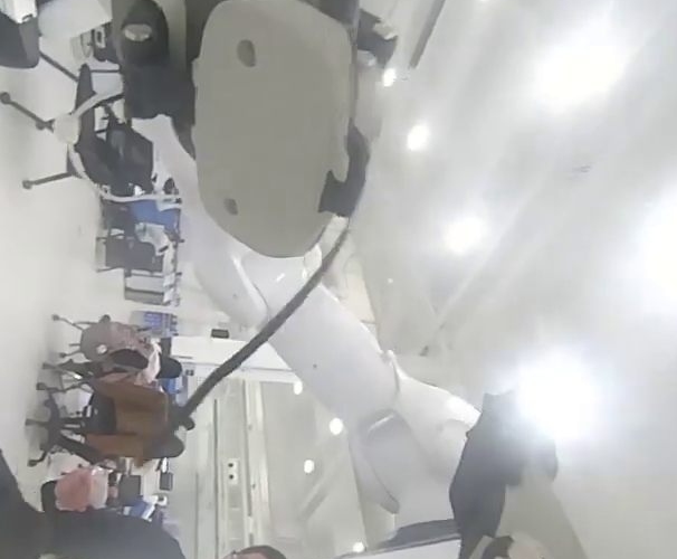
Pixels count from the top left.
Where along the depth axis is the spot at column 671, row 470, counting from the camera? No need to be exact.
3.9 m.

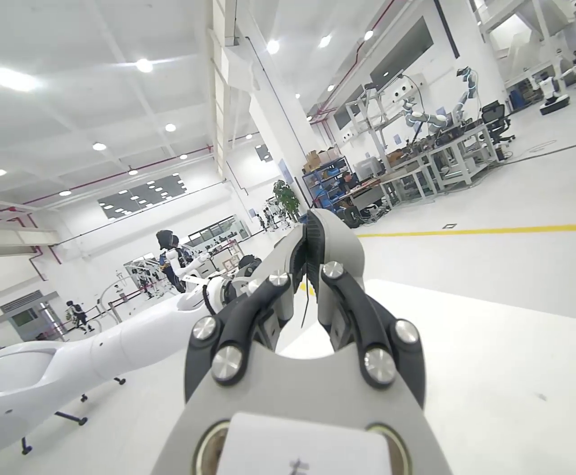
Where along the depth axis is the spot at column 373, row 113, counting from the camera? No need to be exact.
4.2 m.

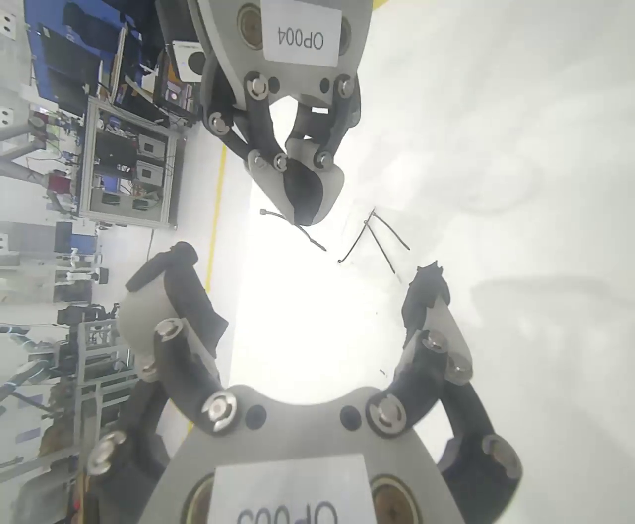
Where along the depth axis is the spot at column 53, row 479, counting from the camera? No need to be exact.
2.6 m.

